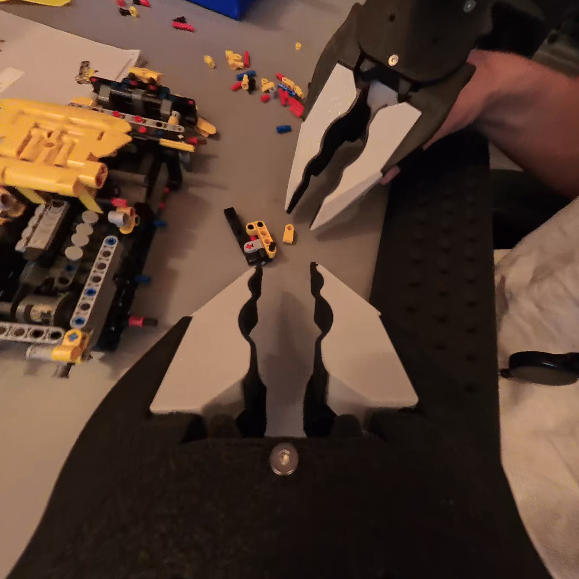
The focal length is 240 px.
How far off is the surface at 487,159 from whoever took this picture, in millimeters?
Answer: Approximately 263 mm
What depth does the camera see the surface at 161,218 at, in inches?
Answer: Approximately 7.9 in
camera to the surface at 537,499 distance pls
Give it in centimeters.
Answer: Approximately 15.8 cm
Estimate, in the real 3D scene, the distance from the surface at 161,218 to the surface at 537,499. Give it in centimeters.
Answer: Approximately 33.3 cm
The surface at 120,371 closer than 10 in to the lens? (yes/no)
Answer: Yes
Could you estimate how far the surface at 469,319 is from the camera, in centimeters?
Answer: Approximately 18.7 cm
